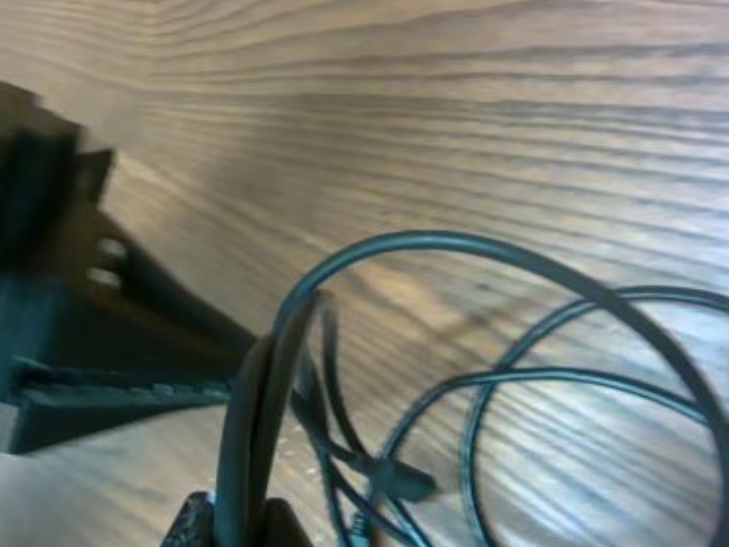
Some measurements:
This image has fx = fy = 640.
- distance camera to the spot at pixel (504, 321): 10 inches.
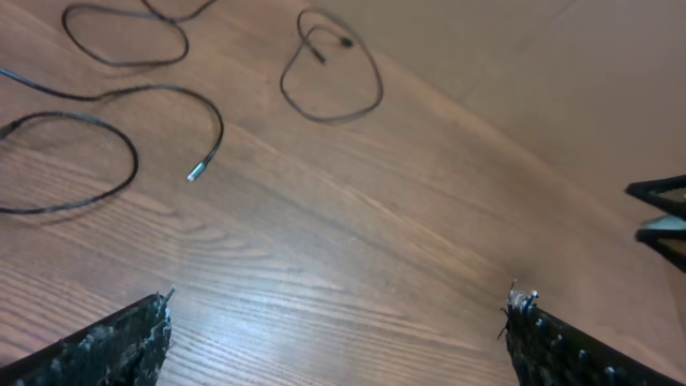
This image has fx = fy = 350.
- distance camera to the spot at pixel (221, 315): 16 inches.
